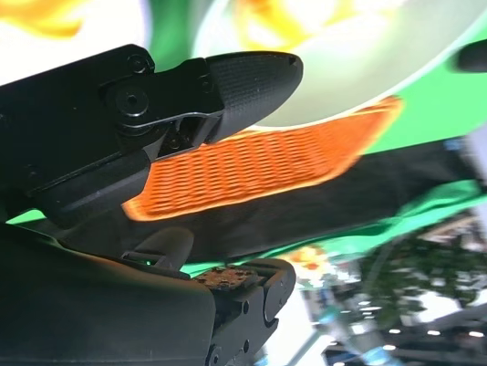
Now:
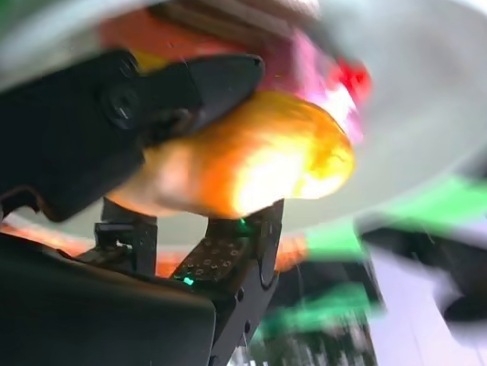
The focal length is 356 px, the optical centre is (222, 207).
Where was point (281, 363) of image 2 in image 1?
[393, 294]
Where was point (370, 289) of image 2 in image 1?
[478, 184]
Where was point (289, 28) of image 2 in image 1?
out of view
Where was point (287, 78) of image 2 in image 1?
out of view
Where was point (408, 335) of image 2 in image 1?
out of view
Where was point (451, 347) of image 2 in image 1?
out of view
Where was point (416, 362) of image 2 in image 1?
out of view
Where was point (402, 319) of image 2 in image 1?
out of view
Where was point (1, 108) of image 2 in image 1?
on the gripper
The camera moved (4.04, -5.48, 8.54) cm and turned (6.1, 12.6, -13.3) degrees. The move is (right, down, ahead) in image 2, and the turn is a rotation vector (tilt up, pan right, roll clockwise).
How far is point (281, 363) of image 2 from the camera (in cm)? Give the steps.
In image 1: (393, 294)
Lens distortion: small
Corrected for the turn = (393, 294) rotated by (-6.1, -12.6, 13.3) degrees = (282, 355)
Parallax in y = 355 - 363 = -8 px, too small to triangulate
Estimated depth ≈ 371.5 cm
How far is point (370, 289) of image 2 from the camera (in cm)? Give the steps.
In image 1: (478, 184)
Lens distortion: small
Corrected for the turn = (478, 184) rotated by (-6.1, -12.6, 13.3) degrees = (370, 267)
Parallax in y = 267 - 289 = -22 px
Pixels from centre = 267 - 207 = 60 px
Depth = (focal length * move down - pixels from centre * move ahead) / parallax = (356 * (-5.48) - 60 * 8.54) / (-22) = (-1950.88 - 512.4) / (-22) = -2463.28 / (-22) = 112.0 cm
